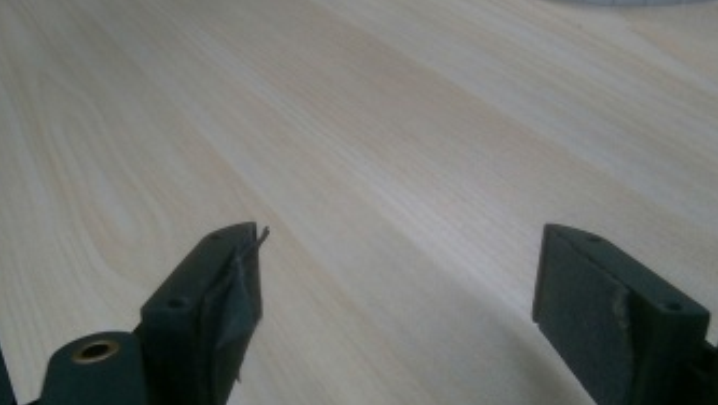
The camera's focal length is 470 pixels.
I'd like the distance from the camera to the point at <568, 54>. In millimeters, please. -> Estimated at 168 millimeters.
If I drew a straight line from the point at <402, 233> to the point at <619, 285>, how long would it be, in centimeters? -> About 8.2 centimeters, straight-line.
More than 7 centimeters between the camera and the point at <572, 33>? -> Yes.
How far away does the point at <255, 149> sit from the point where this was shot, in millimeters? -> I'd estimate 185 millimeters.
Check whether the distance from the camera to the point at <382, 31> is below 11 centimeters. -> No.
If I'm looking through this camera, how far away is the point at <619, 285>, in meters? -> Estimated at 0.073 meters.
